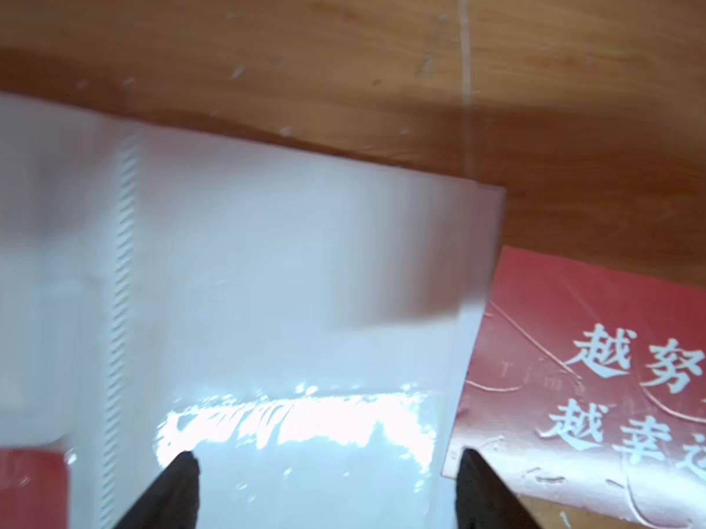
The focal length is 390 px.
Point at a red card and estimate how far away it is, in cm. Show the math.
Position in the image: (636, 383)
Edge pixels: (640, 522), (704, 290)
Apparent size = sqrt((704 - 640)^2 + (522 - 290)^2) = 241 px
Real size: about 9.3 cm
Depth = focal length * real size / apparent size = 390 * 9.3 / 241 = 15.0 cm
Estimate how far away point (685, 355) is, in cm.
15.7
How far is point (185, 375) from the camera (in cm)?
18.2
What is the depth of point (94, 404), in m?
0.17
